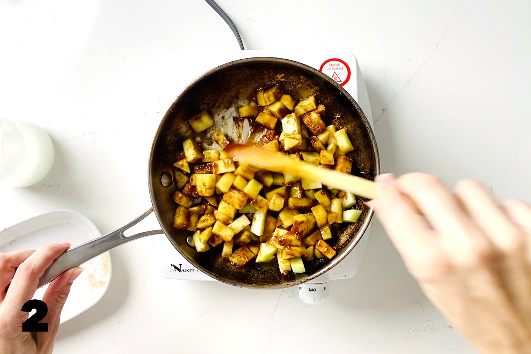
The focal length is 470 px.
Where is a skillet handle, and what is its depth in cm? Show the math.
Position in the image: (93, 249)
Endpoints: (39, 279), (152, 210)
Span in pixels = sqrt((152 - 39)^2 + (279 - 210)^2) = 132 px
Real span: about 15.4 cm
Depth = focal length * real span / span in pixels = 470 * 15.4 / 132 = 54.8 cm
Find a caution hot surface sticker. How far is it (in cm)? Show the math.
Position in the image: (337, 70)
Endpoints: (324, 62), (350, 78)
Span in pixels = sqrt((350 - 324)^2 + (78 - 62)^2) = 31 px
Real span: about 3.9 cm
Depth = focal length * real span / span in pixels = 470 * 3.9 / 31 = 59.1 cm
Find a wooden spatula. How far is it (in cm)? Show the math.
Position in the image: (300, 169)
Endpoints: (225, 148), (374, 190)
Span in pixels = sqrt((374 - 225)^2 + (190 - 148)^2) = 155 px
Real span: about 16.8 cm
Depth = focal length * real span / span in pixels = 470 * 16.8 / 155 = 50.9 cm
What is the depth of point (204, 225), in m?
0.59
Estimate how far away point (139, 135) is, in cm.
67.4
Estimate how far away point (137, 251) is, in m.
0.67
